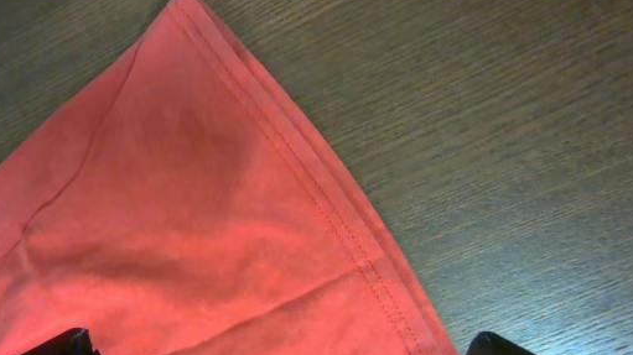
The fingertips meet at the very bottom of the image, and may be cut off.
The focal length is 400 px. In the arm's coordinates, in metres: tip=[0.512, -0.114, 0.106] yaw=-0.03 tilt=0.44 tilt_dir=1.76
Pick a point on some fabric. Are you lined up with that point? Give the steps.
Fabric: at (172, 228)
Spot straight below the gripper: (303, 272)
Error right in the image ≈ -0.069 m
Error up in the image ≈ 0.021 m
Image right, in the arm's axes = (cos(yaw), sin(yaw)) = (cos(-0.03), sin(-0.03)) = (1.000, -0.030)
Image up, in the arm's axes = (-sin(yaw), cos(yaw)) = (0.030, 1.000)
Move = error right × image right + error up × image up = -0.069 × (1.000, -0.030) + 0.021 × (0.030, 1.000) = (-0.068, 0.023) m
Target = tip + move = (0.512, -0.114) + (-0.068, 0.023) = (0.444, -0.091) m
Distance to move = √((-0.068)² + 0.023²) = 0.072 m
Lined up (within 0.02 m)? 0.072 ≥ 0.02, so no
